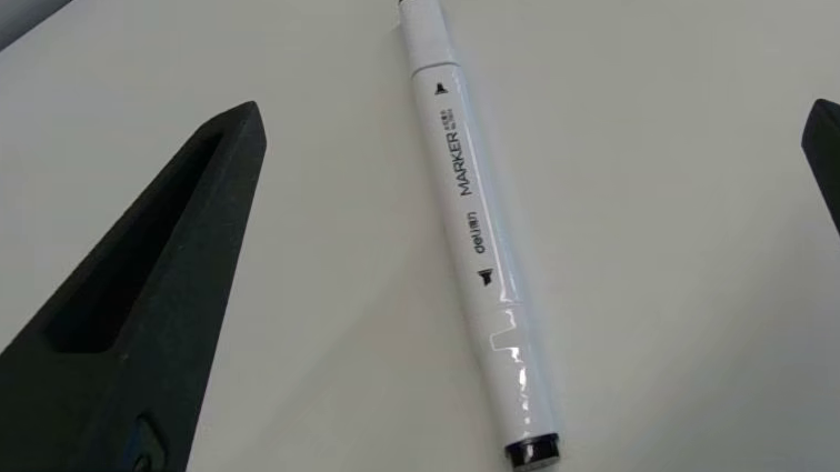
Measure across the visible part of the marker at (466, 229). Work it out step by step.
True size ≈ 1.5 cm
Opposite edges: (446, 235), (500, 221)
Size in the image = √((500 − 446)² + (235 − 221)²) = 56 px
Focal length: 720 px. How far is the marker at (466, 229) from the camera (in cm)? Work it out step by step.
Distance = focal length × true size / size in the image = 720 × 1.5 / 56 = 19.3 cm
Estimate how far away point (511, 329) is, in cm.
18.0
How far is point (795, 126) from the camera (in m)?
0.219
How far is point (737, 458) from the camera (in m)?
0.171
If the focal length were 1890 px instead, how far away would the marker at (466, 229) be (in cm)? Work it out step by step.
Distance = focal length × true size / size in the image = 1890 × 1.5 / 56 = 50.6 cm
